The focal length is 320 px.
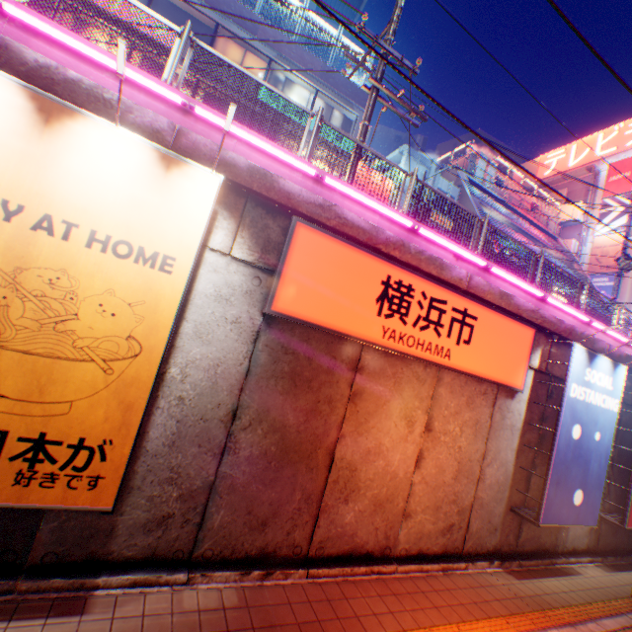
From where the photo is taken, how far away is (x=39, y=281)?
344 cm

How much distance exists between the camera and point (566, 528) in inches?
353

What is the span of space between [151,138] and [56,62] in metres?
1.61

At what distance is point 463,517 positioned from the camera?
7238 millimetres

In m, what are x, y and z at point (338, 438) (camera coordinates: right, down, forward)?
(0.41, 2.27, 5.82)

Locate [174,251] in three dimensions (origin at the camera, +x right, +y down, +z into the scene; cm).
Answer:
(-179, -82, 398)

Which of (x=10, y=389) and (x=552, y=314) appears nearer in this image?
(x=10, y=389)

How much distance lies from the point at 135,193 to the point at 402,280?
457 centimetres

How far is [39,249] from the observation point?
343 cm

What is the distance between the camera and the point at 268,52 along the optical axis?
52.6 feet

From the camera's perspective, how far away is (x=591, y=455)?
815 cm

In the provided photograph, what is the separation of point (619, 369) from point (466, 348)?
5353mm

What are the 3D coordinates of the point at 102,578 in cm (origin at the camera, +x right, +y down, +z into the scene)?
(-284, 349, 420)

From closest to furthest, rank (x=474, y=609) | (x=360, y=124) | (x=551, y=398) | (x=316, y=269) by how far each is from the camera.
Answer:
(x=316, y=269), (x=474, y=609), (x=360, y=124), (x=551, y=398)

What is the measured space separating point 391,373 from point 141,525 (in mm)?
4736

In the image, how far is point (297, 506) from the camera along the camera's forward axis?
552cm

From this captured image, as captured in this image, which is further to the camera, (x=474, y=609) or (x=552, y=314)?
(x=552, y=314)

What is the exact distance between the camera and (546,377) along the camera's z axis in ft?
27.6

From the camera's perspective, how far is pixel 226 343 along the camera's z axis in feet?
16.2

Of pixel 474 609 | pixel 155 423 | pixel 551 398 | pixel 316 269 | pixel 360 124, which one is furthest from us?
pixel 551 398

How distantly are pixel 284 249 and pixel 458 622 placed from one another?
6.96 metres

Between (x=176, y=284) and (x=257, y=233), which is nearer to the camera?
(x=176, y=284)

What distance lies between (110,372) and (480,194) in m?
31.8
